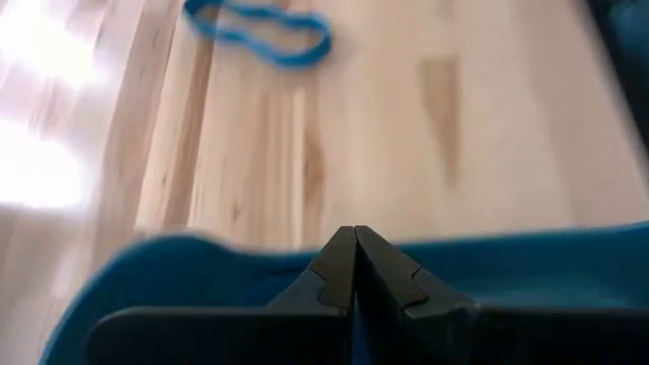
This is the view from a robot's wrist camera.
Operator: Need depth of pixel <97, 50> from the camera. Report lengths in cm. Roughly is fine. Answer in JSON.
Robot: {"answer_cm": 32}
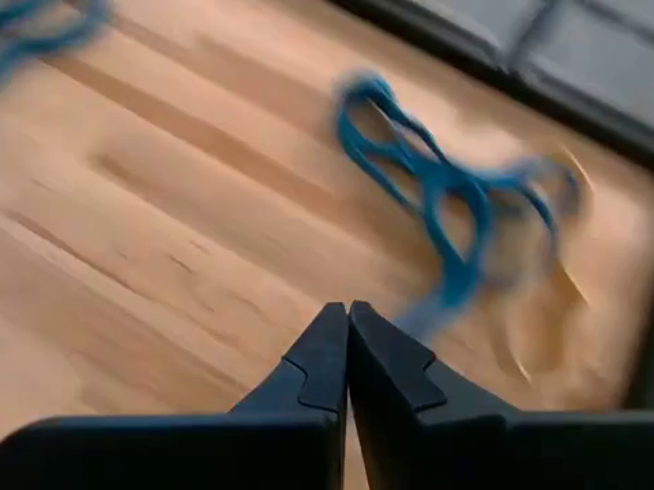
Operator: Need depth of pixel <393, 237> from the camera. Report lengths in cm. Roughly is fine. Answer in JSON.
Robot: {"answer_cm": 27}
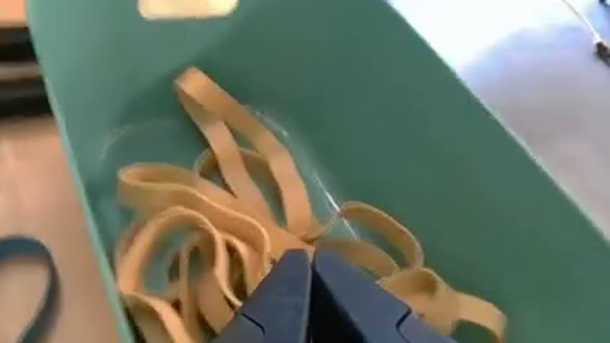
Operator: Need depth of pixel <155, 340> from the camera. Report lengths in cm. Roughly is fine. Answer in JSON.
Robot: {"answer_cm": 22}
